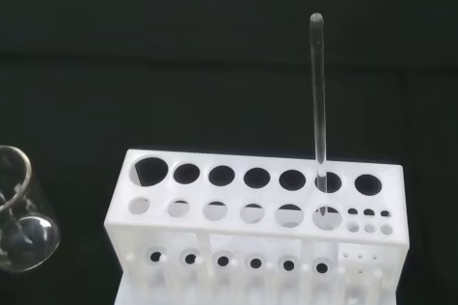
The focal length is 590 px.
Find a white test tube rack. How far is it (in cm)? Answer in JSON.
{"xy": [261, 237], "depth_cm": 44.1}
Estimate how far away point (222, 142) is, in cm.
60.4
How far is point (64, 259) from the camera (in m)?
0.519
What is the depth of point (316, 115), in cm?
41.8
